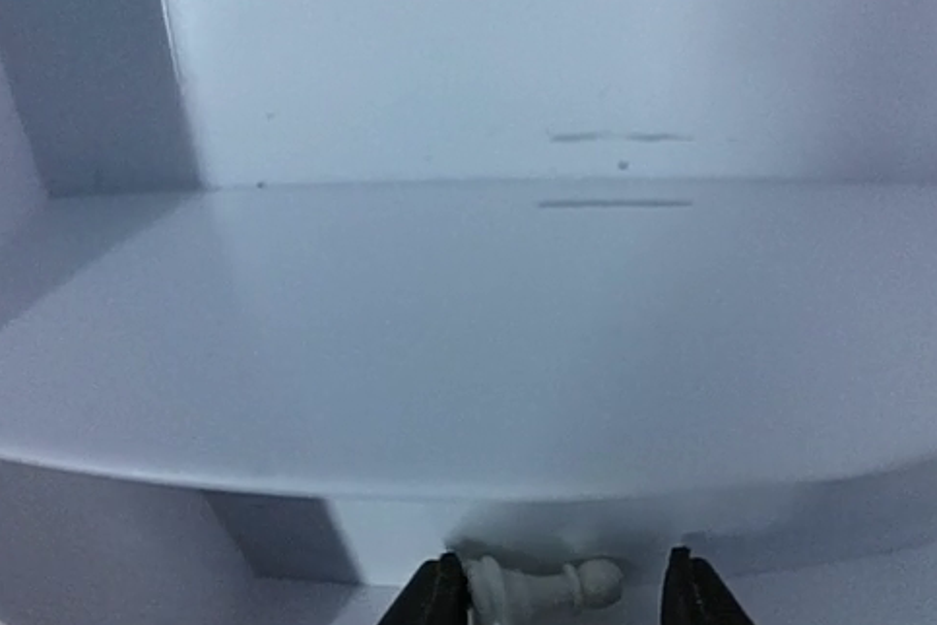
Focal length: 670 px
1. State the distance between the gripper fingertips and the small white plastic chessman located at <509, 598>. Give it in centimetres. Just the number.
1.1
